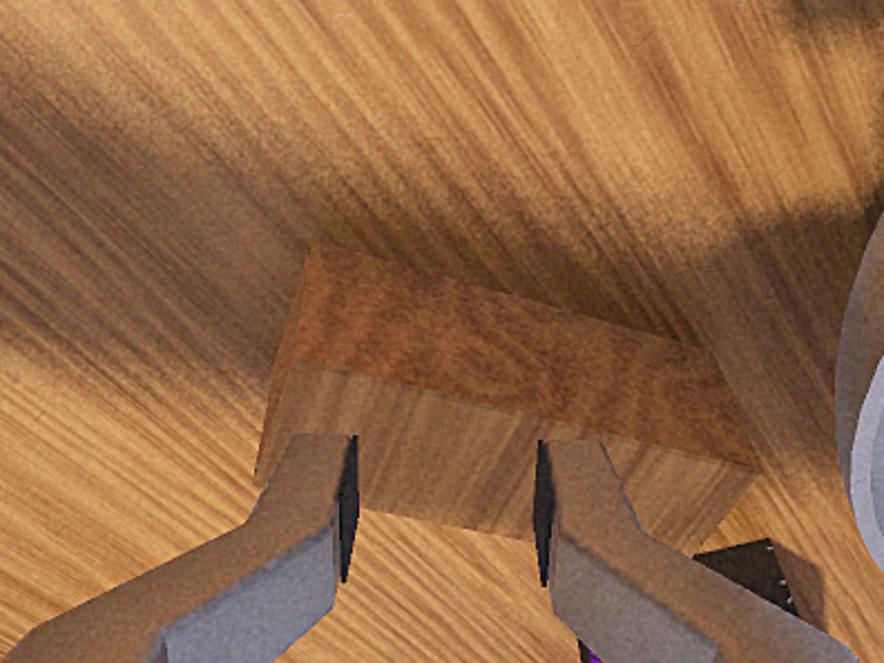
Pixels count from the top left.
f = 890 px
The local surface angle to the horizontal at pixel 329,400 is 0 degrees.
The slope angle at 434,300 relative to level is 90 degrees.
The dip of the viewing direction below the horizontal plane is 52 degrees.
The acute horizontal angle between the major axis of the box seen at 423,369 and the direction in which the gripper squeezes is 19 degrees.
